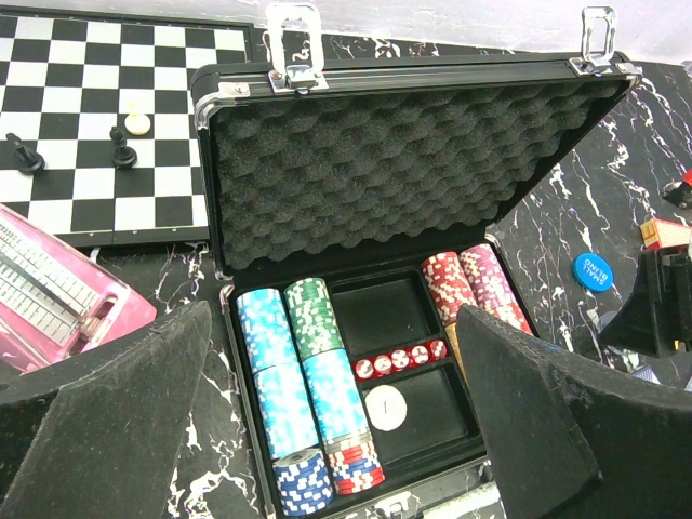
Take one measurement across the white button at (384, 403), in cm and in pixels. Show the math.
Actual size ≈ 3.9 cm
Edges: (376, 387), (396, 427)
Size in the image = √((396 − 376)² + (427 − 387)²) = 45 px
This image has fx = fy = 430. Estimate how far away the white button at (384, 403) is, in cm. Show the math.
Distance from the camera = focal length × actual size ÷ size in the image = 430 × 3.9 ÷ 45 = 37.3 cm
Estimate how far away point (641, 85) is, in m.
0.715
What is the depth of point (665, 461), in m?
0.058
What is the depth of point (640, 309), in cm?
40.5
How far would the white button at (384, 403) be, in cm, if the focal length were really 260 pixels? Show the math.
Distance from the camera = focal length × actual size ÷ size in the image = 260 × 3.9 ÷ 45 = 22.5 cm
